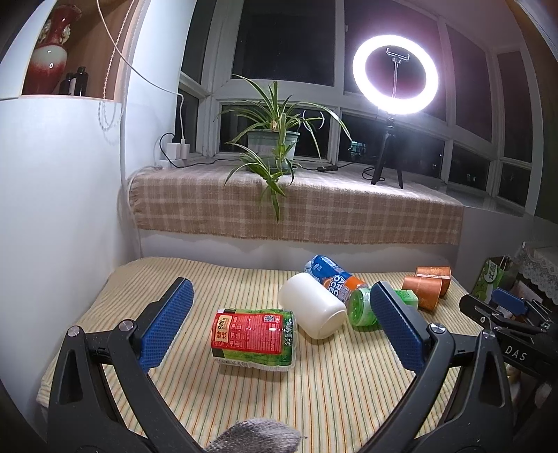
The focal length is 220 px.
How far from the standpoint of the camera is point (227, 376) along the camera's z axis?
217 millimetres

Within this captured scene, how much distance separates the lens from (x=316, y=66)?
3.174ft

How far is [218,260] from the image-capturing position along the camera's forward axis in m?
0.499

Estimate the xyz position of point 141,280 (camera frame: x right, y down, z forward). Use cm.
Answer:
(-28.9, 12.5, 36.9)

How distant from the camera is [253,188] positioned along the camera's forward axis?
441mm

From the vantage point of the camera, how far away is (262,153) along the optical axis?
529 millimetres

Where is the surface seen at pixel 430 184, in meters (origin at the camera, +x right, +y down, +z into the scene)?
(1.022, -0.243, 1.182)

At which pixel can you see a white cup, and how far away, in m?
(311, 309), 0.278 m

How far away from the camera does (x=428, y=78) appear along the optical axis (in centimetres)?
39.1

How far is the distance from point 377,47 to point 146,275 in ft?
2.781

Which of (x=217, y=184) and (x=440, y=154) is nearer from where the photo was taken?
(x=217, y=184)

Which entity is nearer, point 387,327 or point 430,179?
point 387,327

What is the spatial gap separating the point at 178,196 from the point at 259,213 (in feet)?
0.619

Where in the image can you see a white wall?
[59,227]

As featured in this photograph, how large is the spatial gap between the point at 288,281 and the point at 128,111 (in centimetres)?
53.3

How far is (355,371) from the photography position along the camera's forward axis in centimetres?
23.0

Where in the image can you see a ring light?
(394,73)

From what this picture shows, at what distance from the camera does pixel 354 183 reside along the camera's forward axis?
1.719 ft

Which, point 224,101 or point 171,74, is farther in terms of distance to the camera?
point 224,101

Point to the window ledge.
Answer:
(296,208)

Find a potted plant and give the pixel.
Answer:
[274, 146]

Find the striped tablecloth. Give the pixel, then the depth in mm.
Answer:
(314, 393), 199 mm

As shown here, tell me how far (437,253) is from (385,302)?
1.976 feet
